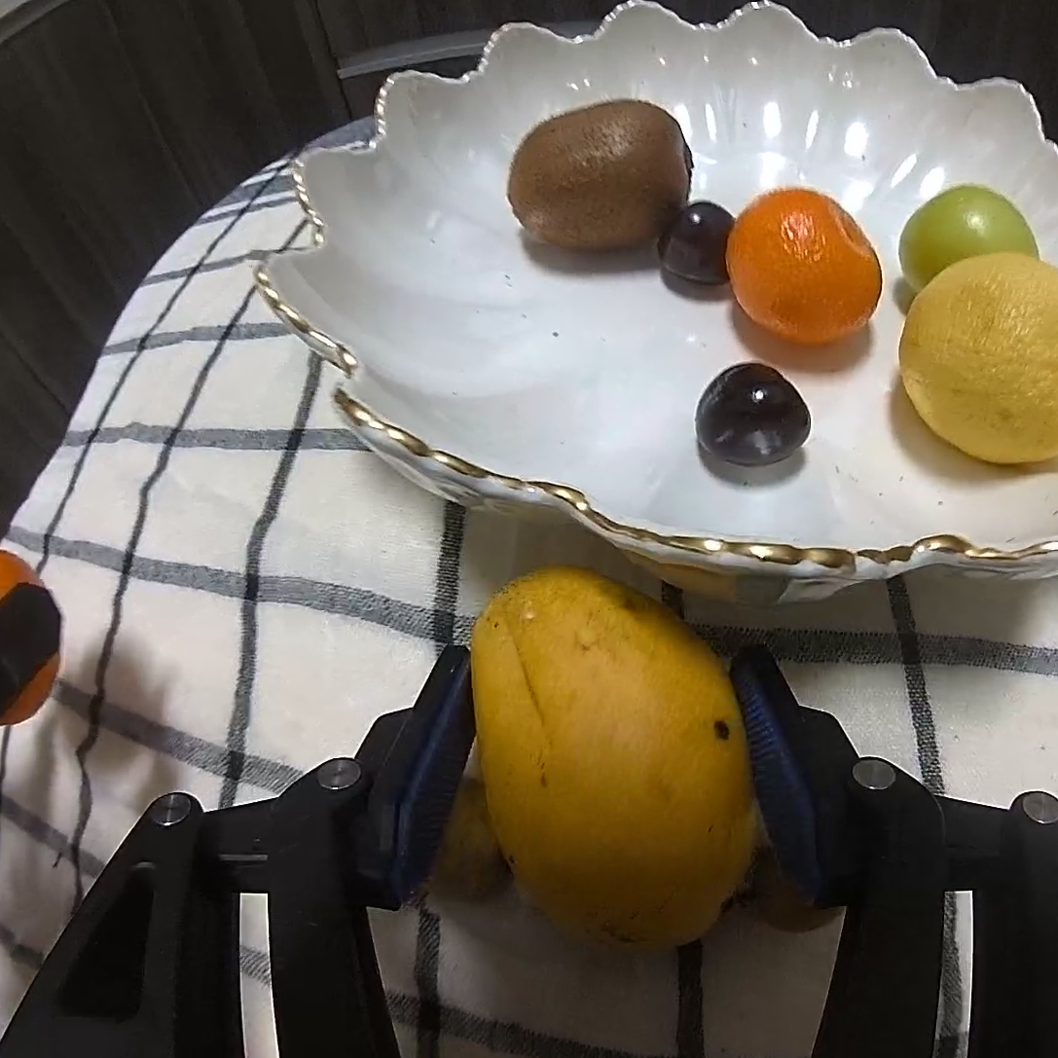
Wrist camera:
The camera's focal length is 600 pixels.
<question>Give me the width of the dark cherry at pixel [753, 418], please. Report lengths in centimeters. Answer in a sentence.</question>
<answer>The span of the dark cherry at pixel [753, 418] from edge to edge is 2.5 cm.</answer>
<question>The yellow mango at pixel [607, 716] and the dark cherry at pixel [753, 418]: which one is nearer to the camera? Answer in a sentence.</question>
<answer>Comparing how far the yellow mango at pixel [607, 716] and the dark cherry at pixel [753, 418] are from the camera, the nearer is the yellow mango.</answer>
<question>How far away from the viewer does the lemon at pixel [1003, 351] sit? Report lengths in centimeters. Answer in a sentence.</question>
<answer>The lemon at pixel [1003, 351] is at a depth of 10.6 cm.</answer>
